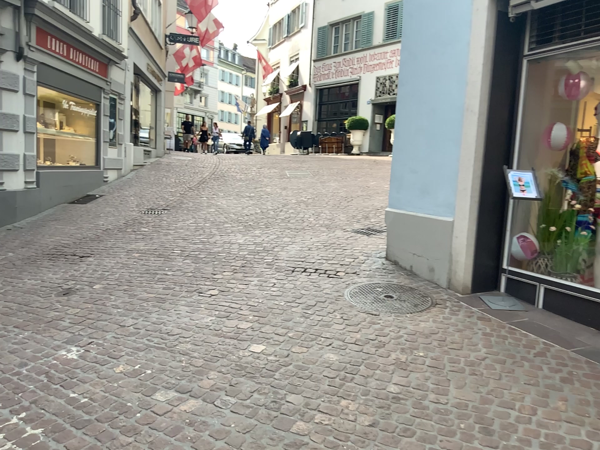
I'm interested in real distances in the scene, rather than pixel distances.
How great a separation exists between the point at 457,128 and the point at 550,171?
946 mm

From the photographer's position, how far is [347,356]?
305 cm

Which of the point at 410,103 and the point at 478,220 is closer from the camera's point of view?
the point at 478,220

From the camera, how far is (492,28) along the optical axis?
416cm

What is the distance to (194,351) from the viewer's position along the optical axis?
3.13 metres

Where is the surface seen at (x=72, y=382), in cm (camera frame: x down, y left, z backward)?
(88, 125, -278)

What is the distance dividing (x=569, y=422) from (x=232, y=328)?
2.09 meters

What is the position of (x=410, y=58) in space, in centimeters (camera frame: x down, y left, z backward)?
(-162, -112, -482)

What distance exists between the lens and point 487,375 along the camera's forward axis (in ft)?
9.30

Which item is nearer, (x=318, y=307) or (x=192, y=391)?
(x=192, y=391)

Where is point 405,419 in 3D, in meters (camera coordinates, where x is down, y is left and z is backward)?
(0.94, -0.53, -2.39)

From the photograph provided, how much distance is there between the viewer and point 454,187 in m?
4.43

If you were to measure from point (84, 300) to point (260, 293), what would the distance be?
1474 millimetres

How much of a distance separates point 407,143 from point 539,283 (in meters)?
1.74

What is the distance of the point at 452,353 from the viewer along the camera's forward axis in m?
3.11

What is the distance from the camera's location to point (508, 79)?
4.16m

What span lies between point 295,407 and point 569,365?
1724 mm

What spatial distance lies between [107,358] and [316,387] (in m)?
1.33

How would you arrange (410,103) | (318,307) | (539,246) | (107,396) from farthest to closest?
(410,103) → (539,246) → (318,307) → (107,396)

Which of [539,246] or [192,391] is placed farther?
[539,246]

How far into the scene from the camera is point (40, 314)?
3.85 m

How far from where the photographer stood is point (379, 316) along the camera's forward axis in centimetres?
371

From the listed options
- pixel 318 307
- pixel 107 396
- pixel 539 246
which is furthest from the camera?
pixel 539 246
